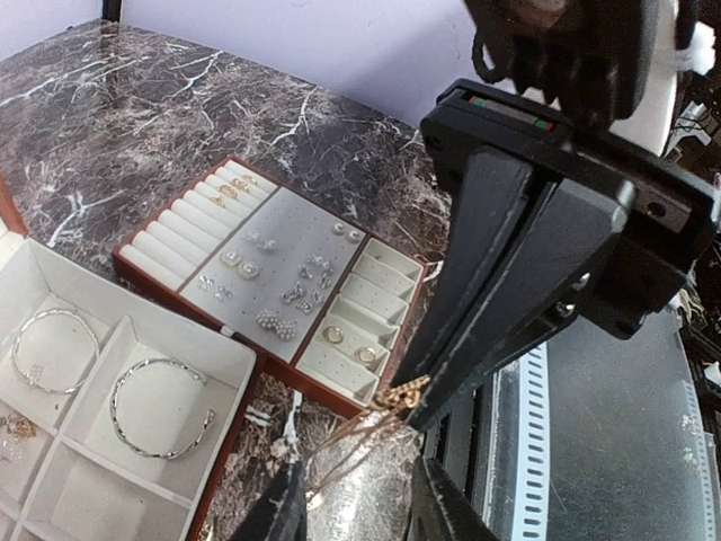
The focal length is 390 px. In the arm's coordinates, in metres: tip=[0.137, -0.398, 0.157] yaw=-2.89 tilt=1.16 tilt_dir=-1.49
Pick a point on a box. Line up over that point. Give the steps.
Box: at (233, 209)
Where the gripper would land: (272, 513)
Gap right in the picture ≈ -0.060 m
Gap up in the picture ≈ 0.219 m
Picture right, in the arm's axes = (cos(yaw), sin(yaw)) = (cos(-2.89), sin(-2.89)) = (-0.969, -0.249)
Picture up, in the arm's axes = (-sin(yaw), cos(yaw)) = (0.249, -0.969)
Move = gap right · picture right + gap up · picture up = -0.060 · (-0.969, -0.249) + 0.219 · (0.249, -0.969) = (0.113, -0.197) m
Goal = tip + move = (0.137, -0.398) + (0.113, -0.197) = (0.250, -0.595) m
Distance to move = √(0.113² + (-0.197)²) = 0.227 m
Lined up already (within 0.02 m)? 0.227 ≥ 0.02, so no
